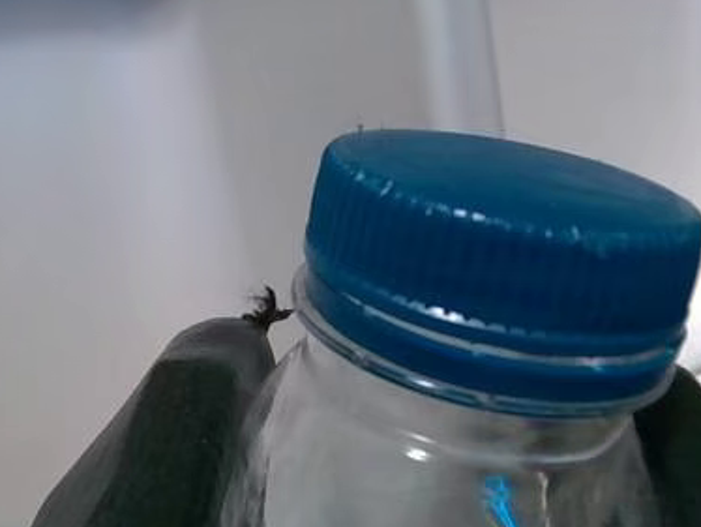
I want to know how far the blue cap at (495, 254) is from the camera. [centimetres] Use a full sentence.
The distance between the camera and the blue cap at (495, 254) comes out to 5.8 cm.
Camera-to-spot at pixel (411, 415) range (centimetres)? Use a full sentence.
From the lens, the spot at pixel (411, 415) is about 6.4 cm away.
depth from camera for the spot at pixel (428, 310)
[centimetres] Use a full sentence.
The spot at pixel (428, 310) lies at roughly 6.1 cm from the camera.
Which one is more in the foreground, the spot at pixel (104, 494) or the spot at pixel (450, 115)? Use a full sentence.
Of the spot at pixel (104, 494) and the spot at pixel (450, 115), the lower depth value goes to the spot at pixel (104, 494).
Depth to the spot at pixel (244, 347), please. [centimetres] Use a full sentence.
From the viewpoint of this photo, the spot at pixel (244, 347) is 7.6 cm away.
